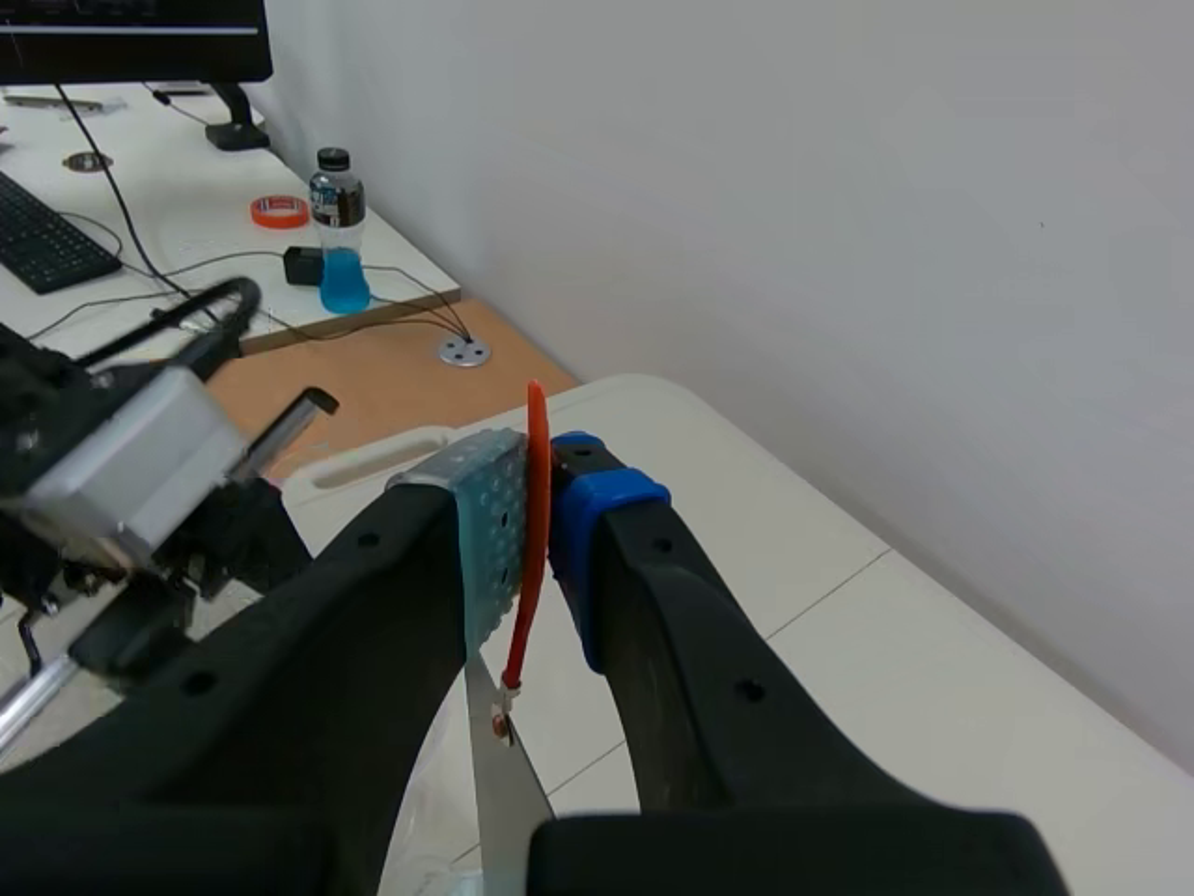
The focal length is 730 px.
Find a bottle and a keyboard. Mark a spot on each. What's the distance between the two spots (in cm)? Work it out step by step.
Bottle: pixel (338, 191), depth: about 94.2 cm
Keyboard: pixel (51, 256), depth: about 102.9 cm
Offset across the image: about 45.0 cm
Depth offset = 102.9 - 94.2 = 8.7 cm
Straight-line distance = sqrt(offset across the image^2 + depth offset^2) = sqrt(45.0^2 + 8.7^2) = 45.8 cm
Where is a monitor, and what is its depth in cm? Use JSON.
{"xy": [56, 42], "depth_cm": 108.2}
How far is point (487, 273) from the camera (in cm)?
112.3
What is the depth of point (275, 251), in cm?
115.4
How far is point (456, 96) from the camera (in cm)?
102.7
